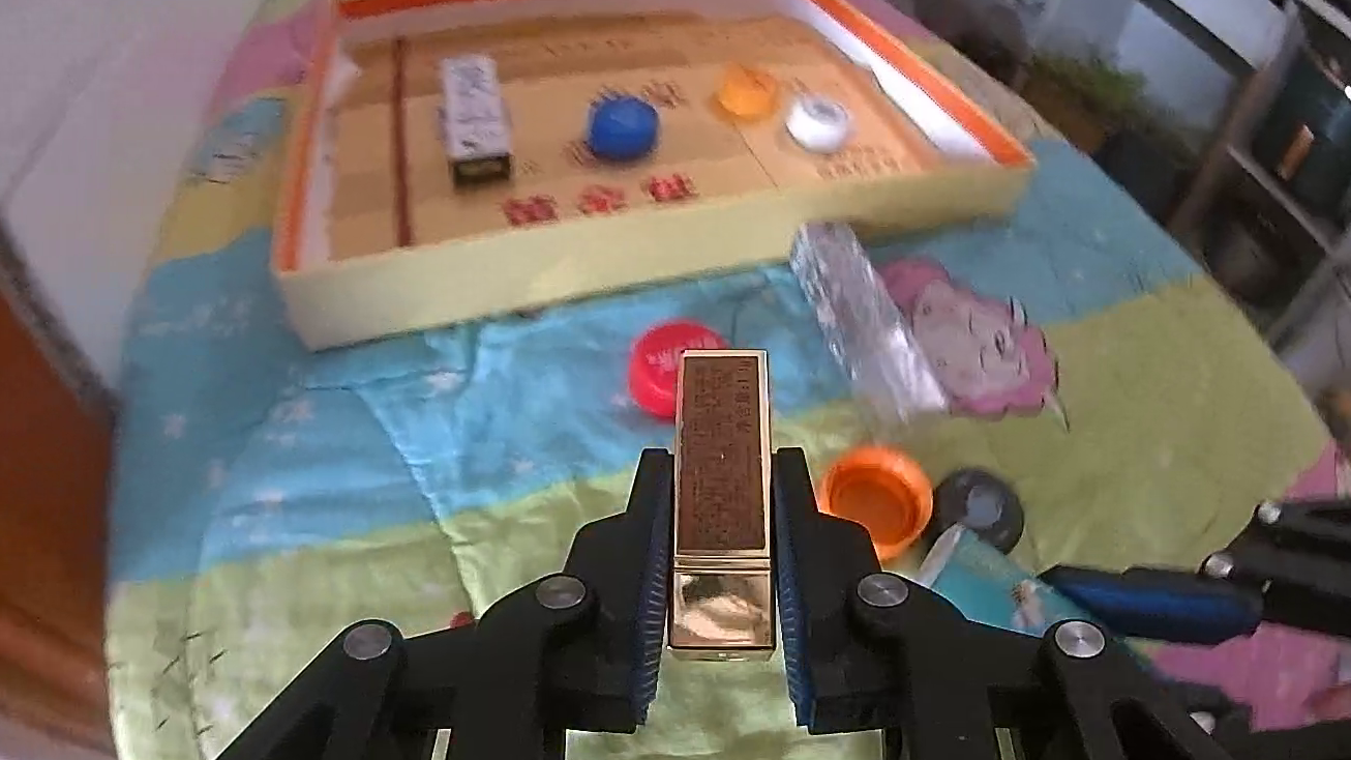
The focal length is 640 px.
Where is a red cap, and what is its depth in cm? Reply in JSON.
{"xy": [655, 357], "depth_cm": 18.2}
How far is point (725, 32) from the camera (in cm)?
36.4
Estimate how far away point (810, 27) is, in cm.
39.0
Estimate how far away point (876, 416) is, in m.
0.186
